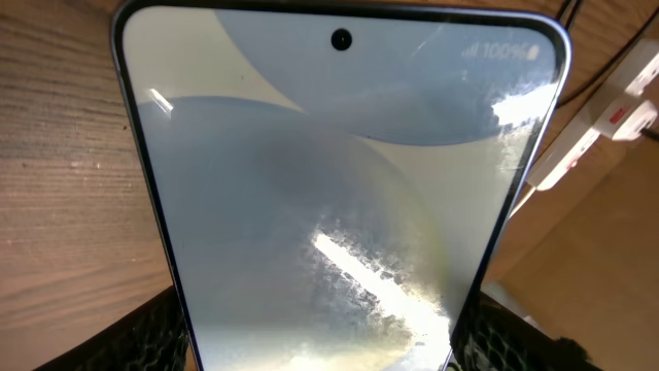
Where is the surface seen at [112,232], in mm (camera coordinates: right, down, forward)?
(-129, 27, 197)

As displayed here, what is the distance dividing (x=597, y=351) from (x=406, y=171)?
951mm

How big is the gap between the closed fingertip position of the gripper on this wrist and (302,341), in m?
0.012

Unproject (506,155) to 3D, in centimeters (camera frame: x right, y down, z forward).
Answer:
(3.3, -0.6, 6.3)

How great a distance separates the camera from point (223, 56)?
0.057 meters

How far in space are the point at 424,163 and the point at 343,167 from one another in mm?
16

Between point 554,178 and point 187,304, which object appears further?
point 554,178

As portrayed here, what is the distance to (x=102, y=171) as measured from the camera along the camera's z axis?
0.170 metres

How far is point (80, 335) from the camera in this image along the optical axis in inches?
9.54

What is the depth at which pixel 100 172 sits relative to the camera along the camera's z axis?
0.170 m

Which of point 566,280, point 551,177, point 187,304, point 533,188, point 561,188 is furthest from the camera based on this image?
point 566,280

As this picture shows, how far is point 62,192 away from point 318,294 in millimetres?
159

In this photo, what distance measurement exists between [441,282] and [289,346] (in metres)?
0.045

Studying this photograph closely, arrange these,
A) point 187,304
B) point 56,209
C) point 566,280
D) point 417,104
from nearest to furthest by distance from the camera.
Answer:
point 417,104 → point 187,304 → point 56,209 → point 566,280

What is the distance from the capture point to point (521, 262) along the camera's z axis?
84.6 centimetres

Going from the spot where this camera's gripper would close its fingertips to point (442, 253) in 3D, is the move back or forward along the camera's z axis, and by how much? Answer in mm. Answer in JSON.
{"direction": "back", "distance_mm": 21}

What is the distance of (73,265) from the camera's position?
19.9cm

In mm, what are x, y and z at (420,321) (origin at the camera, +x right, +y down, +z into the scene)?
(23, 35, 86)

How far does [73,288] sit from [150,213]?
0.073 meters

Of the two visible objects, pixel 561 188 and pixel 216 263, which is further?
pixel 561 188

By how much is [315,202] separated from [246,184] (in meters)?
0.014

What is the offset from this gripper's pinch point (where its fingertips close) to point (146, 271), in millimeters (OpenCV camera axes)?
(-127, 26, 137)

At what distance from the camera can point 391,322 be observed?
3.38 inches

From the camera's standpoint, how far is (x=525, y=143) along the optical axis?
6.2cm

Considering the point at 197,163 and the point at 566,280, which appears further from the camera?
the point at 566,280

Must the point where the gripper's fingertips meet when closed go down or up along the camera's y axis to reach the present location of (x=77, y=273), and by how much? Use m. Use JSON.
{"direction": "down", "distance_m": 0.020}

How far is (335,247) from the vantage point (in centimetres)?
7.4
